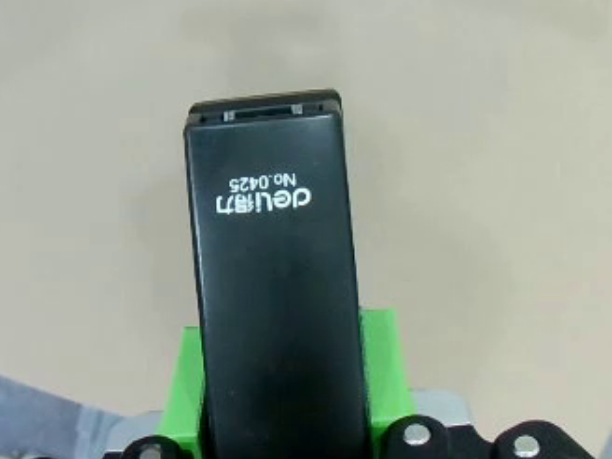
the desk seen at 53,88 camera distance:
0.379m
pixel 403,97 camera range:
0.380m
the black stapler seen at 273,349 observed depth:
0.114m
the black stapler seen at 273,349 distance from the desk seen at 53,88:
0.319m
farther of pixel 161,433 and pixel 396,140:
Pixel 396,140
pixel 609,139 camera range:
0.385m
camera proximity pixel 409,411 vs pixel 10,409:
Pixel 409,411
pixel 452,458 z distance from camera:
0.109m
